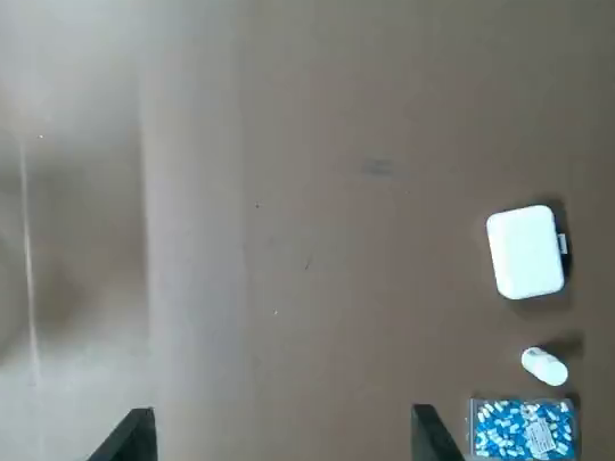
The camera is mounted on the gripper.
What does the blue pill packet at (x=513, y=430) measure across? 7.9 centimeters.
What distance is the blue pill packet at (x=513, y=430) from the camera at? 56.8 centimeters.
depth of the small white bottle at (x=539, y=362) 53.5 centimeters.
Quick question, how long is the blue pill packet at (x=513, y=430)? 13.5 centimeters.
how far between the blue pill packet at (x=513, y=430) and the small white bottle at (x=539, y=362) 10.4 centimeters.
